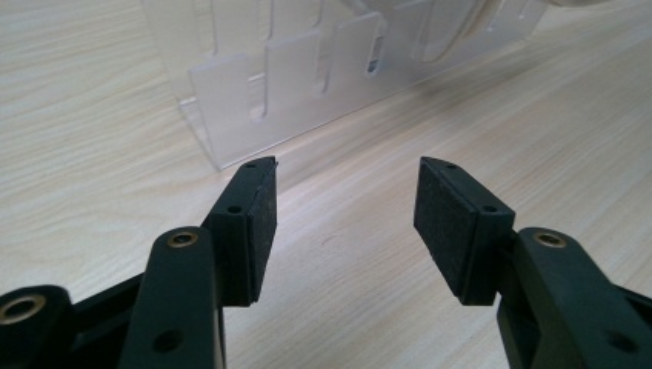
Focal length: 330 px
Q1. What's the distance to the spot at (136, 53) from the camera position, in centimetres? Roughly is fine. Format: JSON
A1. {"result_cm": 25}

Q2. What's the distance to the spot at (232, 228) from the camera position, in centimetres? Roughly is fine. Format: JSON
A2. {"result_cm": 8}

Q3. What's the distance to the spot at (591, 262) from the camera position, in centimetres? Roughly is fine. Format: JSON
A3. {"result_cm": 6}

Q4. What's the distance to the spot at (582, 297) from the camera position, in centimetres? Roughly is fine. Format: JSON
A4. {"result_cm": 6}

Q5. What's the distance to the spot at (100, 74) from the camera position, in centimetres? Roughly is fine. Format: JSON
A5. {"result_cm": 23}

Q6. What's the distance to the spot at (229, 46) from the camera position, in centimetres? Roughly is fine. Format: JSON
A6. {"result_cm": 21}

